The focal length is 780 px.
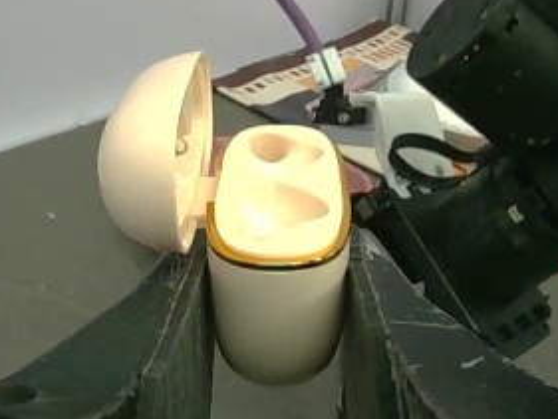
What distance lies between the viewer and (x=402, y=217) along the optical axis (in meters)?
0.350

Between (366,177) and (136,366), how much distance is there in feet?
1.891

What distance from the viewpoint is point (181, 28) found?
2.678 feet

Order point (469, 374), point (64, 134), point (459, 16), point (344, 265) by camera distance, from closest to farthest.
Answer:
point (469, 374) → point (344, 265) → point (459, 16) → point (64, 134)

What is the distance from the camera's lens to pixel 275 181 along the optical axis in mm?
126

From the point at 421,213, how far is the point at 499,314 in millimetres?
56

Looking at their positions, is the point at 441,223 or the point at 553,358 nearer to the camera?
the point at 441,223

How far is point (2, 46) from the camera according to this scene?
68.3 centimetres

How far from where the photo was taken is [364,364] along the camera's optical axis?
10.1cm

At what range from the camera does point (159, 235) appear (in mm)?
116

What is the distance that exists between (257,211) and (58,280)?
1.505 ft

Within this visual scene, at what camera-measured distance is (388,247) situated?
35.7 centimetres

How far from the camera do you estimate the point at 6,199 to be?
2.075ft

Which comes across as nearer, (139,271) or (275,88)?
(139,271)

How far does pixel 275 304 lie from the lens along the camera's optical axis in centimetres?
11.7

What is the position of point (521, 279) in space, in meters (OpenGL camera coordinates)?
(0.104, -0.030, -0.338)

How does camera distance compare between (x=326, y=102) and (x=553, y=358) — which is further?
(x=553, y=358)

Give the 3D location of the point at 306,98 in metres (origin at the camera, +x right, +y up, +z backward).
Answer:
(0.030, 0.120, -0.825)

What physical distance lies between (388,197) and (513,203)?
57mm

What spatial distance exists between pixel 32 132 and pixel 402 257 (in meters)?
0.496

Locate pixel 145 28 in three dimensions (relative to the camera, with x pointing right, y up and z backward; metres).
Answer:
(-0.136, 0.185, -0.782)

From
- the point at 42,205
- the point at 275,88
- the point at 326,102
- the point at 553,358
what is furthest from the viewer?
the point at 275,88
